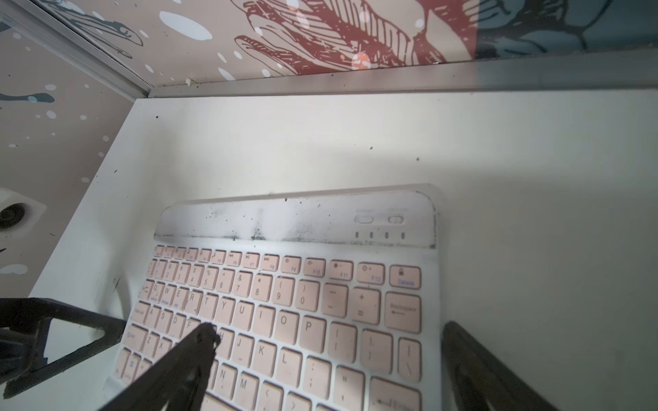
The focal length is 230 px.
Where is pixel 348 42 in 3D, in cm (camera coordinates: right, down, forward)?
(1.7, -12.0, 18.6)

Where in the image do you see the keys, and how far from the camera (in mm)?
(265,358), 126 mm

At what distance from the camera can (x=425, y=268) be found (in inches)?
4.13

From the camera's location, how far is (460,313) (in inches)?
3.74

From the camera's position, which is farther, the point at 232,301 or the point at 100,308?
the point at 100,308

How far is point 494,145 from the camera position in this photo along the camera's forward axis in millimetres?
111

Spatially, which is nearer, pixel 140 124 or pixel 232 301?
pixel 232 301

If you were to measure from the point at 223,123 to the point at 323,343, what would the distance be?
21.5 cm

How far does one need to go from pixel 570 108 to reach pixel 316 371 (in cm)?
16.1

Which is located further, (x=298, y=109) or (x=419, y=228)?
(x=298, y=109)

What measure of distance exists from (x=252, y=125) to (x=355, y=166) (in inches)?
4.67

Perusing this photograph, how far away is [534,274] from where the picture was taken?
0.088 meters

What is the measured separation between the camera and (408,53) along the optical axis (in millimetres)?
172

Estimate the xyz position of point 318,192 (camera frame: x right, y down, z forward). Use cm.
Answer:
(-0.6, -0.6, 15.0)

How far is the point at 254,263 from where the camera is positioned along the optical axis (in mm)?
151

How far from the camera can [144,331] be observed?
0.181m

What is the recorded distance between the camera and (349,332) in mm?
110

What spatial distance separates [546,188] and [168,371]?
15.1 cm
